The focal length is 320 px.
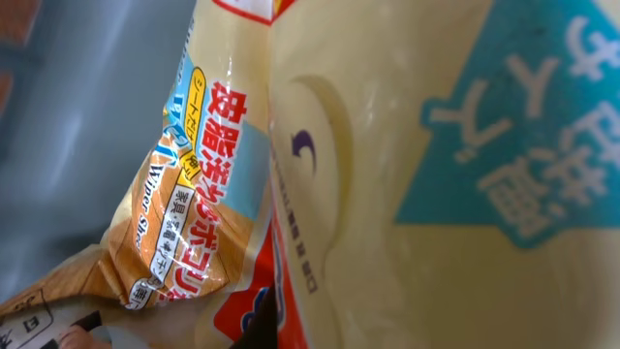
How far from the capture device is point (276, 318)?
6.6cm
